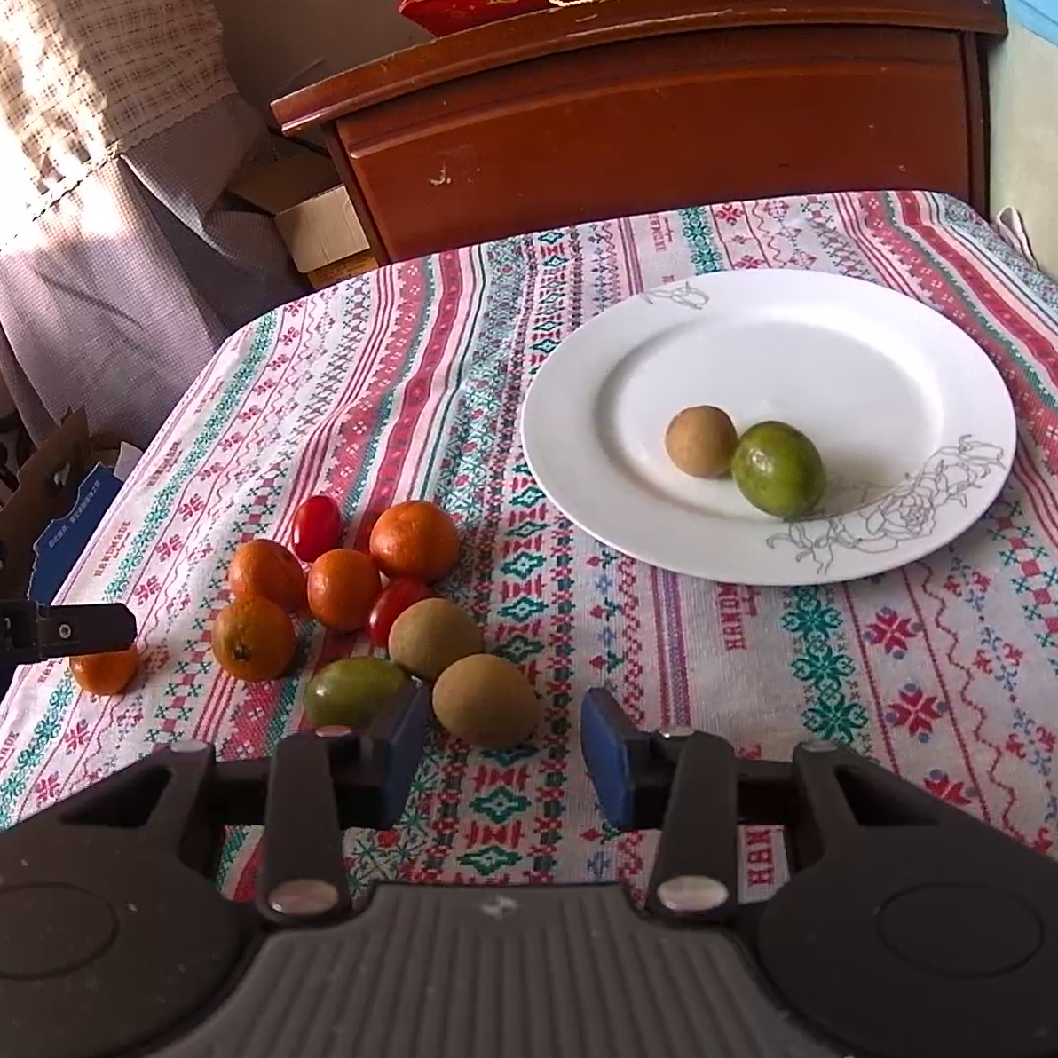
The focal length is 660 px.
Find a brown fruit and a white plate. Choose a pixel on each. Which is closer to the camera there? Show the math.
Brown fruit: pixel (700, 441), depth ≈ 21.8 cm
White plate: pixel (772, 341), depth ≈ 27.7 cm
Comparison: 21.8 < 27.7
Closer to the camera: brown fruit
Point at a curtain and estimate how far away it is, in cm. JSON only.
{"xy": [61, 129], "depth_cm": 41.6}
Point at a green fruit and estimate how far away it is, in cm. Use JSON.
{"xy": [779, 468], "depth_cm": 19.2}
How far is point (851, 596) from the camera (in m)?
0.185
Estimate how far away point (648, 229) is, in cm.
38.1
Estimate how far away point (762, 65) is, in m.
0.299
